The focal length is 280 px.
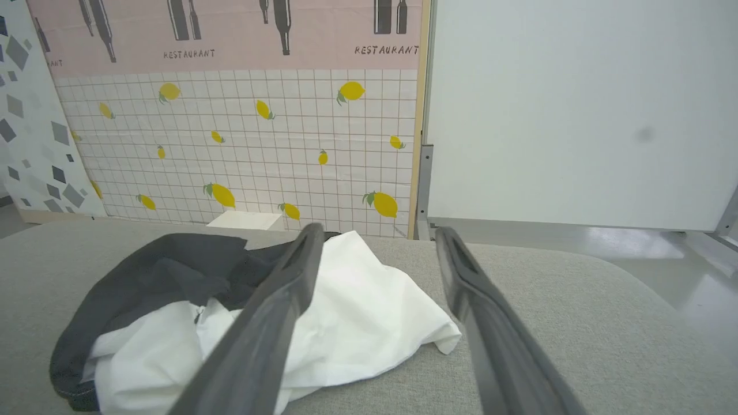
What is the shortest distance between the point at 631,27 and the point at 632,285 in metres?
0.881

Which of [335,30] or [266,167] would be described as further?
[266,167]

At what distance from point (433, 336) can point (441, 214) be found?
922 millimetres

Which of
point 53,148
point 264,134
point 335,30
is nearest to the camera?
point 335,30

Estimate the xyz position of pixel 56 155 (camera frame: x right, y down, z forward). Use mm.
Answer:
(-1225, -195, 1062)

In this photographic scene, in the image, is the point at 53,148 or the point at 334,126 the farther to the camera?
the point at 53,148

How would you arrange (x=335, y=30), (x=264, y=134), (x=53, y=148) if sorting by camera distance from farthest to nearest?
(x=53, y=148) → (x=264, y=134) → (x=335, y=30)

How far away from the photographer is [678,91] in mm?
847

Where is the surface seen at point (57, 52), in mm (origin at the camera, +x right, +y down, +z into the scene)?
(-1048, -518, 895)

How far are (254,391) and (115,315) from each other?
239 mm

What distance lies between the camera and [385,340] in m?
0.252

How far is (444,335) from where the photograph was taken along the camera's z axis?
0.258 m

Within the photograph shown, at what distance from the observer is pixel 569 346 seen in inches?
10.56

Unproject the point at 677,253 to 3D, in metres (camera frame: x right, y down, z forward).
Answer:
(1.149, 0.180, 1.010)

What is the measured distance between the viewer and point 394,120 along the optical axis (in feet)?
2.762

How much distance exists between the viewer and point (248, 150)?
0.952 meters

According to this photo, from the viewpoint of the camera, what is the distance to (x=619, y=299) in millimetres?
335

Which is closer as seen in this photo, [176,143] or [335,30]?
[335,30]

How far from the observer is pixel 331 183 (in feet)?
3.138

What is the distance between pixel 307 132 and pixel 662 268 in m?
1.290

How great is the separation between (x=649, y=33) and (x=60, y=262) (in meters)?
1.467

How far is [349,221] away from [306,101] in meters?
0.418

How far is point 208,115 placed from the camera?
0.921 meters
